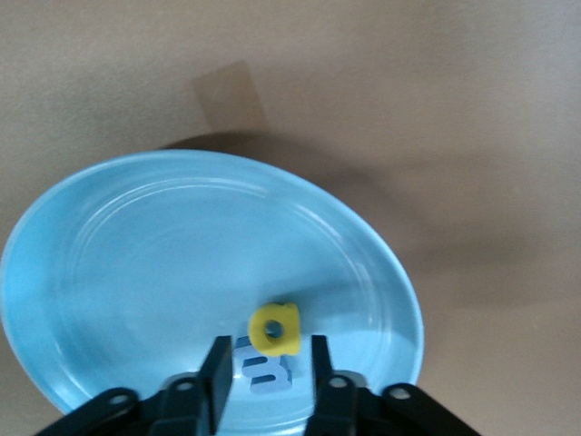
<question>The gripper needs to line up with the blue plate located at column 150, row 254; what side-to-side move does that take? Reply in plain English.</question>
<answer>For the blue plate: 58 mm left.</answer>
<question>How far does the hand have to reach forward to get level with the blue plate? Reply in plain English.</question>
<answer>8 mm or so.</answer>
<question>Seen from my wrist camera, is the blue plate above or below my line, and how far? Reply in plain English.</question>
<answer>It's 46 mm up.</answer>
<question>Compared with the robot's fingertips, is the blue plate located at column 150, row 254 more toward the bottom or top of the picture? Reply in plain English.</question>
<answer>The blue plate located at column 150, row 254 is closer to the top edge than the robot's fingertips.</answer>
